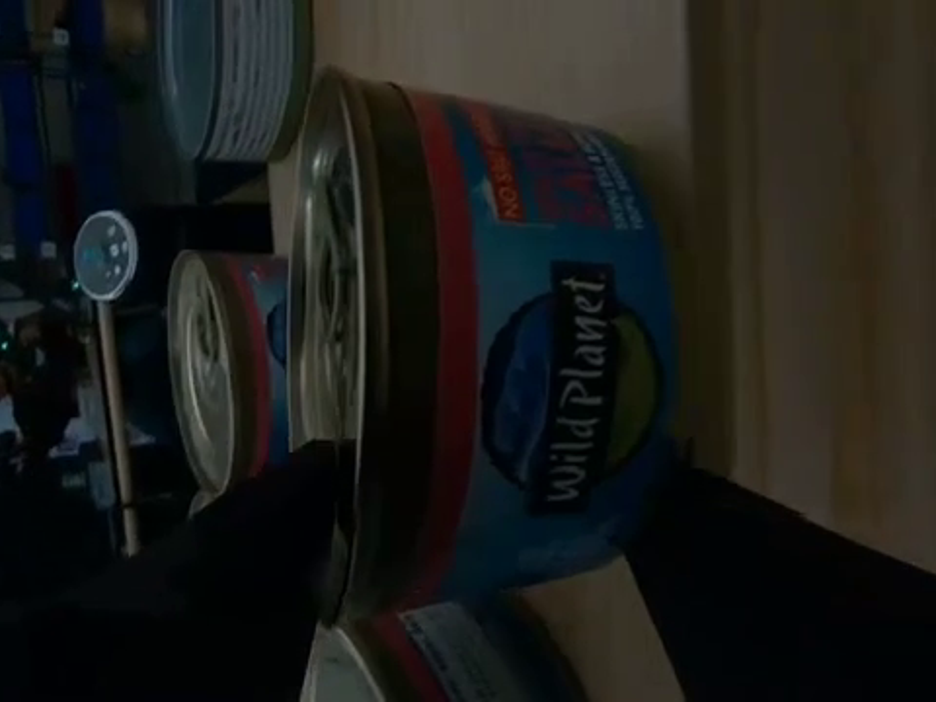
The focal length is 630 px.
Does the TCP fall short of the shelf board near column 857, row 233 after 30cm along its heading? No
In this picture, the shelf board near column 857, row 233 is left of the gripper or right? right
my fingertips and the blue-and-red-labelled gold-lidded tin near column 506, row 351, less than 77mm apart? Yes
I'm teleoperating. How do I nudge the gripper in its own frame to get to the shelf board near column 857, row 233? 13.6cm right, then 2.2cm up, then 12.0cm forward
